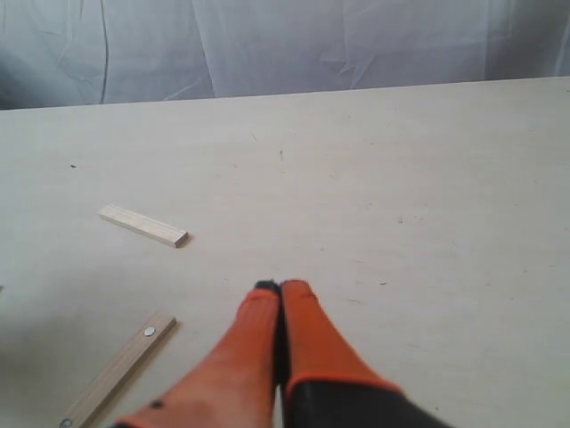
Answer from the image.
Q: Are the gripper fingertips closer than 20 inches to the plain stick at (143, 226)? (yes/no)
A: yes
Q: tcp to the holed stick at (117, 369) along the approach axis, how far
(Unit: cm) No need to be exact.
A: 15 centimetres
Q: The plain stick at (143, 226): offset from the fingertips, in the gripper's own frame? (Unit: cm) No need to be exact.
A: left 13 centimetres, down 11 centimetres, forward 29 centimetres
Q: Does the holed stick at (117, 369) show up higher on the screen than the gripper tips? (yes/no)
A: no
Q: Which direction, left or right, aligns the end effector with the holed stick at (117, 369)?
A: left
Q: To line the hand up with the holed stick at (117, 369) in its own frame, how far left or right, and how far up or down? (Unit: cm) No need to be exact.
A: left 11 centimetres, down 15 centimetres
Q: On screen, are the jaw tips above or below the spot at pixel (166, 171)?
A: below
